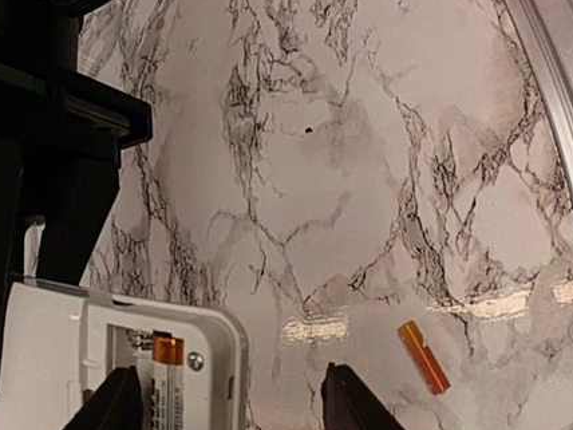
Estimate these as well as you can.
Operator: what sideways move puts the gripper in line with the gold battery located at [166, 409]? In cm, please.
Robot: left 1.3 centimeters
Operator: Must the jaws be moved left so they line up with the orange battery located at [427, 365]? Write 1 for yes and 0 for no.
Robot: 0
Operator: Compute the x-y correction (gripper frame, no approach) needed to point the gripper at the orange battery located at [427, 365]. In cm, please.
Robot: right 10.4 centimeters and down 9.7 centimeters
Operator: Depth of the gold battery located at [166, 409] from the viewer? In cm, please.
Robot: ~8.1 centimeters
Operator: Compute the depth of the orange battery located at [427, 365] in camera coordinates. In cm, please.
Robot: ~20.3 centimeters
